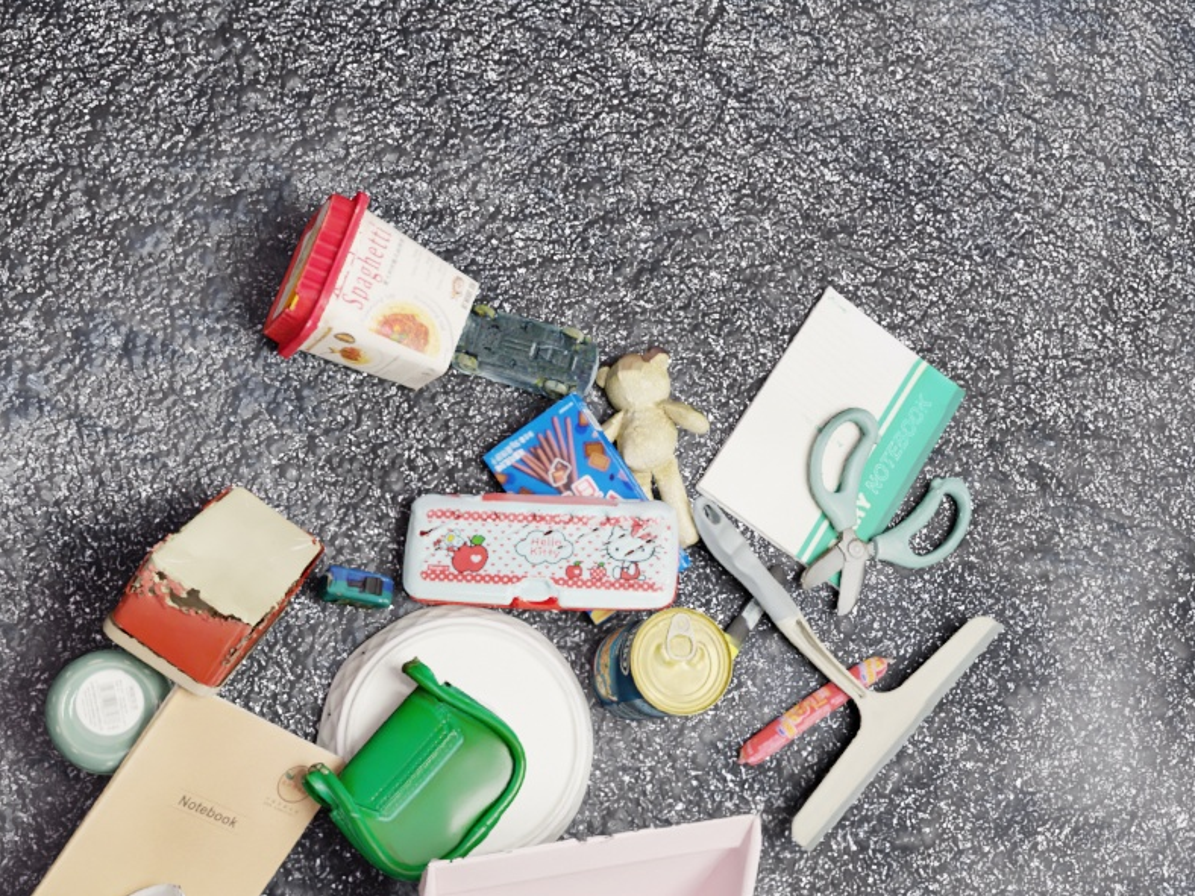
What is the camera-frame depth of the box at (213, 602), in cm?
92.9
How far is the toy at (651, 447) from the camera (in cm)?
107.5
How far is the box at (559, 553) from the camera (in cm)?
101.3
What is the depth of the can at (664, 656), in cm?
101.8
